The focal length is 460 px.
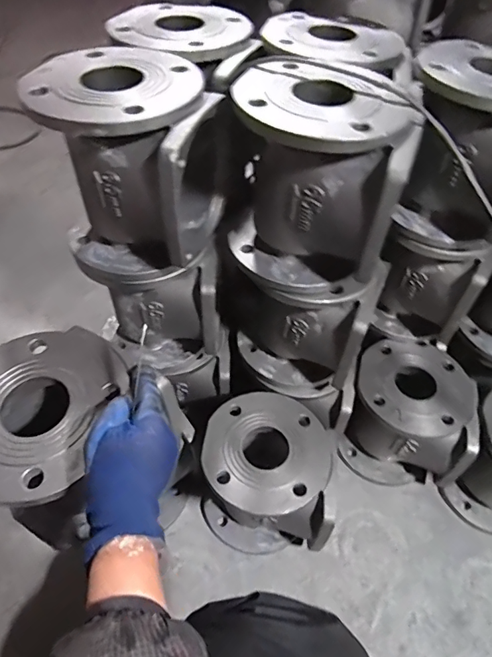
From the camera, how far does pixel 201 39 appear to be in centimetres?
54.6

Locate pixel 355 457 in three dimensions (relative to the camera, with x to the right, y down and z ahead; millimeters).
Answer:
(201, 238, 841)

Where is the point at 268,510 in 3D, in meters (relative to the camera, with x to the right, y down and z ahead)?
(0.030, 0.235, 0.589)

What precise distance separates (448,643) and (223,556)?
0.356 meters

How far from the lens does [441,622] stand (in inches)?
27.41

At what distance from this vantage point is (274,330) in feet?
2.333

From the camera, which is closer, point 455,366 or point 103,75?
point 103,75

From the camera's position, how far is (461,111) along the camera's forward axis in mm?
514

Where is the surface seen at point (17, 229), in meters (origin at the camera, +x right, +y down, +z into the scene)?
(-0.627, -0.272, 1.251)

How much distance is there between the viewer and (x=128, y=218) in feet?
1.631

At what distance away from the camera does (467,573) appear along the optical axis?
746mm

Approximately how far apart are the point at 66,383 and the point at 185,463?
315 mm

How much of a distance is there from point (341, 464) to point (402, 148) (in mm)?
584

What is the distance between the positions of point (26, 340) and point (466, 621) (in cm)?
75.2

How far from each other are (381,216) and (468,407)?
0.402 m

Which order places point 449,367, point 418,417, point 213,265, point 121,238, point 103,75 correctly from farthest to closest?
1. point 449,367
2. point 418,417
3. point 213,265
4. point 121,238
5. point 103,75

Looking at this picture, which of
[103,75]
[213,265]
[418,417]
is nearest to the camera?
[103,75]

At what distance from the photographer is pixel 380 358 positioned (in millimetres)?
751

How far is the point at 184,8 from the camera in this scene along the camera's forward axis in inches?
23.68

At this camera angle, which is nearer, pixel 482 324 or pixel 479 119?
pixel 479 119

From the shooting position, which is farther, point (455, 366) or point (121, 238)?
point (455, 366)

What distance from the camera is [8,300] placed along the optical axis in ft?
3.440

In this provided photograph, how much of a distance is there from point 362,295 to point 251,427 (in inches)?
9.75
